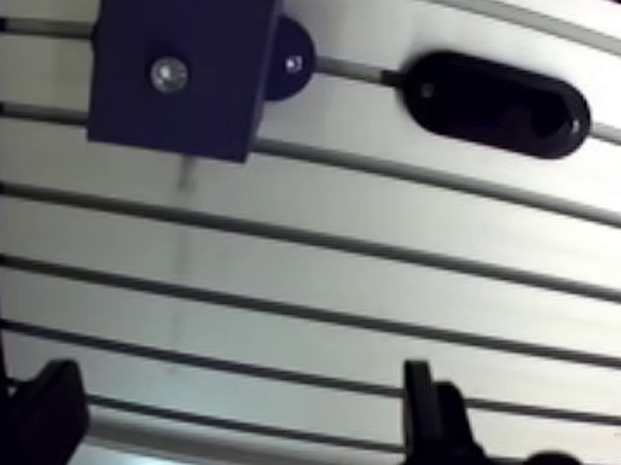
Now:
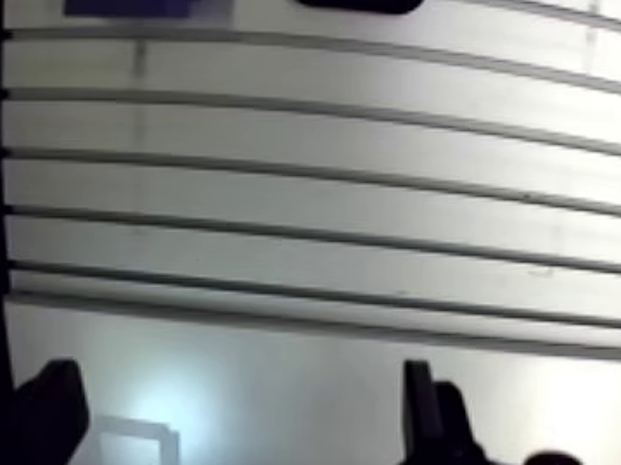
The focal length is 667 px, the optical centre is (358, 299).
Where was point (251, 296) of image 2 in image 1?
[306, 443]
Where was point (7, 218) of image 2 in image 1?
[4, 333]
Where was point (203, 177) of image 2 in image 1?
[261, 320]
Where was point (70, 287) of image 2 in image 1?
hidden
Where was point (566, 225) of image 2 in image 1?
out of view
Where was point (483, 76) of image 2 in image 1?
[620, 238]
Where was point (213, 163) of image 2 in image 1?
[275, 303]
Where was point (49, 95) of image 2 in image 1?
[57, 196]
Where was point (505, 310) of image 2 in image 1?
hidden
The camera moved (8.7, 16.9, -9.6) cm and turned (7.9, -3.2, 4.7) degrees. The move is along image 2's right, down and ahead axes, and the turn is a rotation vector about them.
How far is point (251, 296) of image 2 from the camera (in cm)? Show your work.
Match in image 1: (306, 443)
Lens distortion: small
Without the rotation = (306, 443) rotated by (-7.9, 3.2, -4.7) degrees = (358, 545)
Disparity in y = 545 - 296 = 249 px
Pixels from centre = 545 - 299 = 246 px
Depth = (focal length * move down - pixels from centre * move ahead) / disparity = (667 * 16.9 - 246 * (-9.6)) / 249 = (11272.3 - (-2361.6)) / 249 = 13633.9 / 249 = 54.8 cm
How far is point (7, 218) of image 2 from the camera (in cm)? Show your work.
Match in image 1: (4, 333)
Lens distortion: too large to triangulate
Depth by eye ~ 51.3 cm
